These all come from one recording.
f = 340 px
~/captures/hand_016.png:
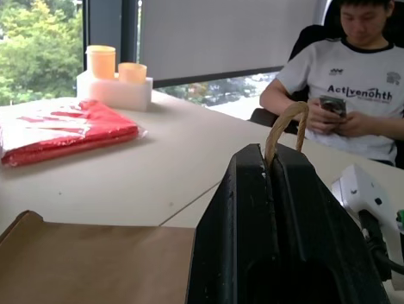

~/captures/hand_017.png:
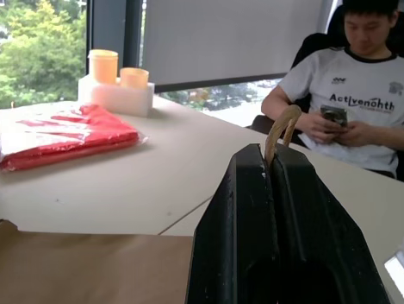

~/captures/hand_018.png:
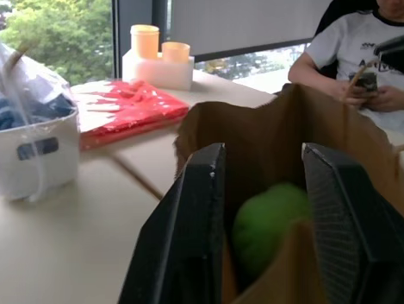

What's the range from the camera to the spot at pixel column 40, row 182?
39.1 cm

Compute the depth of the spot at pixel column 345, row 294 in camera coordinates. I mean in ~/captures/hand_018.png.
6.6 cm

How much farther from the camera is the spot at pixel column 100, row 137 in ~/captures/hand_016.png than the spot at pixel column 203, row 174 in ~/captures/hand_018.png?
49.7 cm

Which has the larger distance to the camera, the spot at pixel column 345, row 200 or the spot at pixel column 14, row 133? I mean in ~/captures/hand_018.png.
the spot at pixel column 14, row 133

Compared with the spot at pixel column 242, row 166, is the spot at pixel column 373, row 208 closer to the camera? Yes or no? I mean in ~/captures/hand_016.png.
no

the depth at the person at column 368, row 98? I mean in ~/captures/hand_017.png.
91.8 cm

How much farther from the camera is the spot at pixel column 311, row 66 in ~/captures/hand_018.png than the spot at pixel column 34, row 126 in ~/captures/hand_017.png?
44.5 cm

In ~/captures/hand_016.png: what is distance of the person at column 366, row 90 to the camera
94.5 cm

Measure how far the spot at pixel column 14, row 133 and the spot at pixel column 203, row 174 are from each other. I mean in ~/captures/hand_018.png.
34.4 cm

